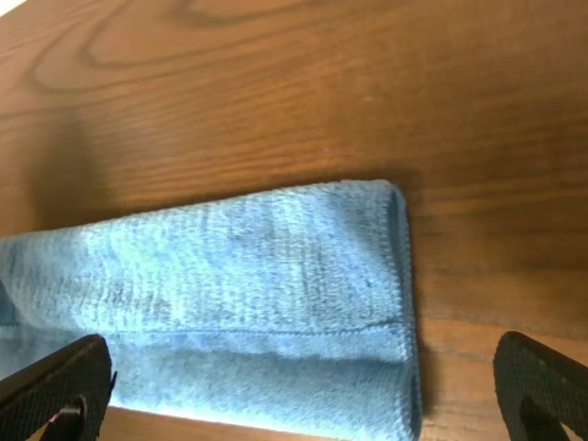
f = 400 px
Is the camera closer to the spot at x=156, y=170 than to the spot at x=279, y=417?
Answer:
no
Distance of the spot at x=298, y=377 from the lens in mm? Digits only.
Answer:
173
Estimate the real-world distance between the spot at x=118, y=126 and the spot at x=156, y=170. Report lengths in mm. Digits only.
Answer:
60
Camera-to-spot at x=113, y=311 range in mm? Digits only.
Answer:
231
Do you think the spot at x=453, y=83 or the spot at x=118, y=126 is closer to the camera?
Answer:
spot at x=453, y=83
